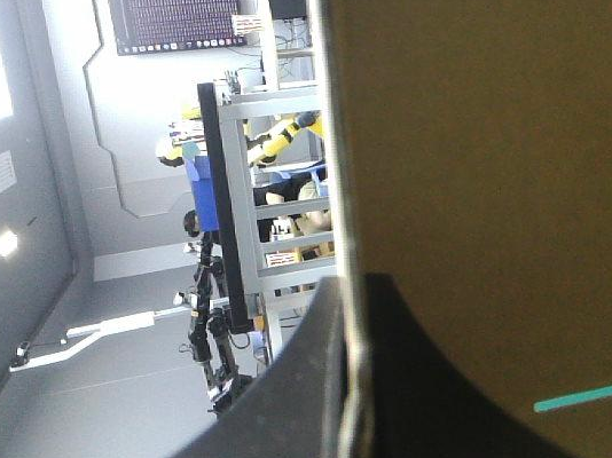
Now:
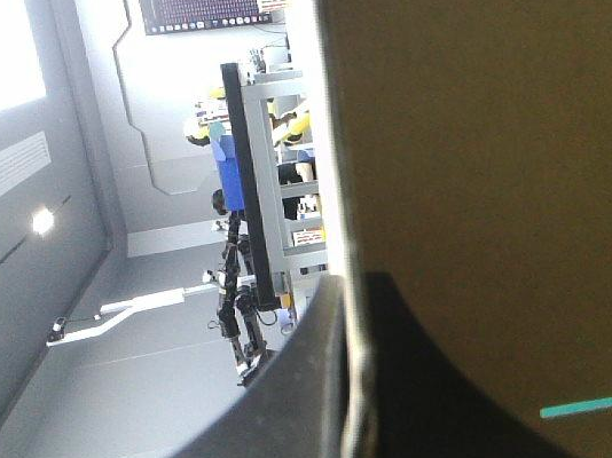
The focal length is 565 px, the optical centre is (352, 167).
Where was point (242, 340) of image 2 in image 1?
[214, 364]
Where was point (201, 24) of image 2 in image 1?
[174, 46]
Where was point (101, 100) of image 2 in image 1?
[70, 120]
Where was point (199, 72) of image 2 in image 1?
[172, 94]
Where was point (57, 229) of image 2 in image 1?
[22, 251]
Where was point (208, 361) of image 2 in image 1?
[176, 387]
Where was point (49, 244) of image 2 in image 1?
[13, 267]
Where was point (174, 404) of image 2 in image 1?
[141, 433]
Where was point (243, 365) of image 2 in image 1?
[215, 390]
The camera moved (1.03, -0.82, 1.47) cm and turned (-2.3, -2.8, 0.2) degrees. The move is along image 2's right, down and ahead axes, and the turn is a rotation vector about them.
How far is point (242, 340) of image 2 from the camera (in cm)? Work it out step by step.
Match in image 1: (214, 364)
Lens distortion: small
With the camera's turn undone = (214, 364) rotated by (2.3, 2.8, -0.2) degrees = (245, 337)
Parallax in x = 245 − 242 = 3 px, too small to triangulate
Depth ≈ 236.6 cm
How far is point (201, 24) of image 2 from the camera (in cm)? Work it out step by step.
Match in image 1: (174, 46)
Lens distortion: small
With the camera's turn undone = (174, 46) rotated by (2.3, 2.8, -0.2) degrees = (202, 25)
Parallax in x = 202 − 201 = 1 px, too small to triangulate
Depth ≈ 484.2 cm
